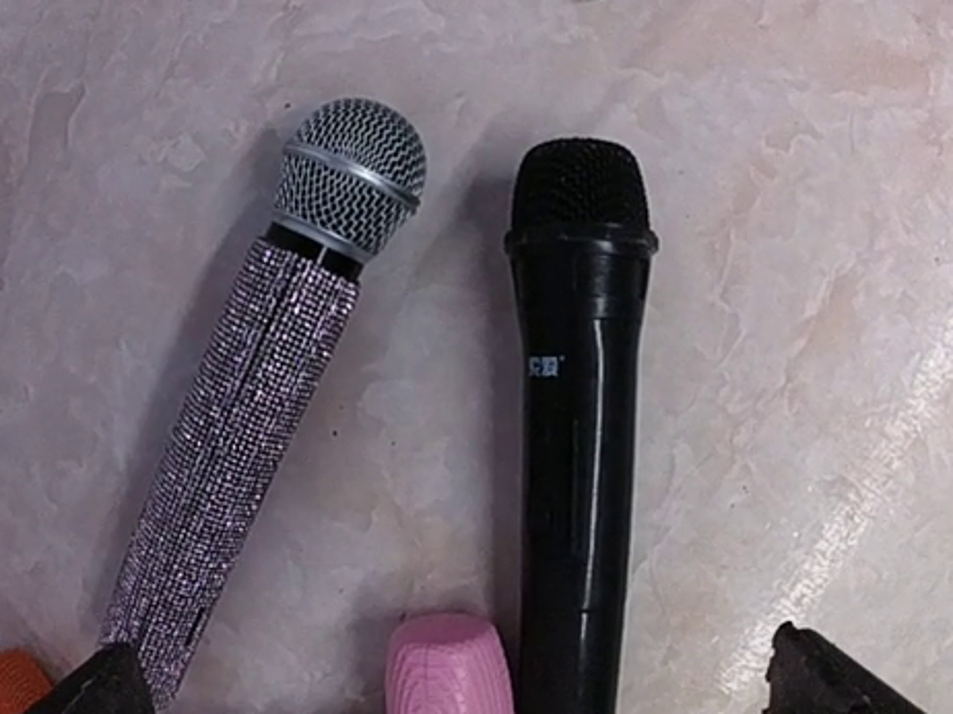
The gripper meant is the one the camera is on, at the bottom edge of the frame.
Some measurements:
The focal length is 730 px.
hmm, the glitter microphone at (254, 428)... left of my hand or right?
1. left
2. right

1

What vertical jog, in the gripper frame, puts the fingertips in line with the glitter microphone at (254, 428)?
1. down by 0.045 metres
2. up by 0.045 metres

1

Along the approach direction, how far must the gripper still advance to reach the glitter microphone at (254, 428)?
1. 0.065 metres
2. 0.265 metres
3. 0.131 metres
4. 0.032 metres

3

